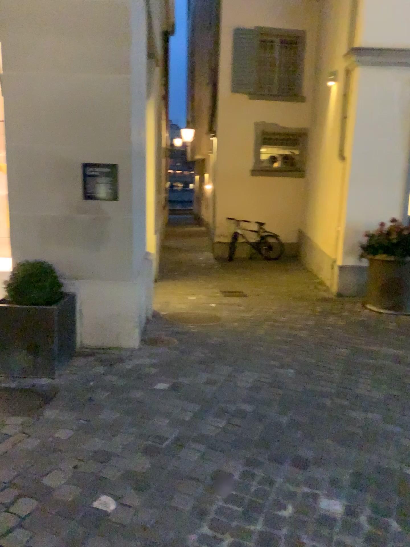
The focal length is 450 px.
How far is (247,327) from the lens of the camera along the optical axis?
15.3 ft

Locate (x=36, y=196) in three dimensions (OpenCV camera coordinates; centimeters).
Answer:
(-133, -56, 356)

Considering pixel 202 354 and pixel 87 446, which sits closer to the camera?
pixel 87 446

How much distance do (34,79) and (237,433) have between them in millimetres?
2905

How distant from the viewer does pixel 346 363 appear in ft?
12.2

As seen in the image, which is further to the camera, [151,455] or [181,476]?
[151,455]

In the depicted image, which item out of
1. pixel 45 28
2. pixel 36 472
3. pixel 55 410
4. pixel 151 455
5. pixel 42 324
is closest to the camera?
pixel 36 472

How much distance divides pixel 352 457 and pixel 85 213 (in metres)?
2.54

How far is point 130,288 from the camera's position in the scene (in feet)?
12.1

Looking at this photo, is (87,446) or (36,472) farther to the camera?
(87,446)

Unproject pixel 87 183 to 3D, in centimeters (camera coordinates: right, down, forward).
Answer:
(-91, -66, 352)

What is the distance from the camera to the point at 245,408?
9.31 feet

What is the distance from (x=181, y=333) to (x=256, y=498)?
95.7 inches

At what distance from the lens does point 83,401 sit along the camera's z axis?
110 inches

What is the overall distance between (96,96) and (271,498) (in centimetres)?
294

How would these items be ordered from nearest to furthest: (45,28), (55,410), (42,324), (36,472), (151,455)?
(36,472)
(151,455)
(55,410)
(42,324)
(45,28)

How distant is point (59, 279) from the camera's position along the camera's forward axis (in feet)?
11.9

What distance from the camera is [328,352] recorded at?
13.0 ft

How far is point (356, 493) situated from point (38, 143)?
3.14 m

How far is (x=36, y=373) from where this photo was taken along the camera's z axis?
10.2 ft

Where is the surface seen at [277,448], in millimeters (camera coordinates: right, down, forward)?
(389, 959, 2383)

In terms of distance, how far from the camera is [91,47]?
3.35 metres

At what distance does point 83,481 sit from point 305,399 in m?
1.56
